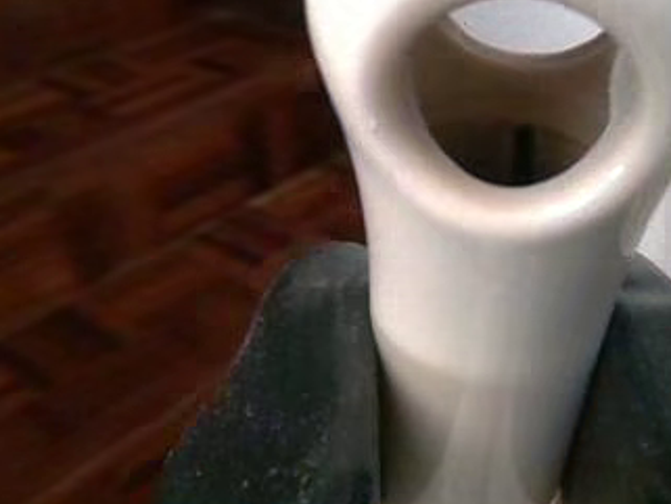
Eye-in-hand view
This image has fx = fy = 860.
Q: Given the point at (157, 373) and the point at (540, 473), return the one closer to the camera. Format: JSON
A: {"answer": "point at (540, 473)"}
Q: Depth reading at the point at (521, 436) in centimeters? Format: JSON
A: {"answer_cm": 7.5}
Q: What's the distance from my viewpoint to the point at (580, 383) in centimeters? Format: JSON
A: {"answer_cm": 7.4}
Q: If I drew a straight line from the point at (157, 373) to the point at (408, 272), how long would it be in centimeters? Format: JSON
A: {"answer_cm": 81.0}
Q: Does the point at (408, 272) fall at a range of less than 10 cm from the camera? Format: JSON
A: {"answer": true}
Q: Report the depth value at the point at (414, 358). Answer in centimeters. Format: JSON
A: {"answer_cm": 7.2}
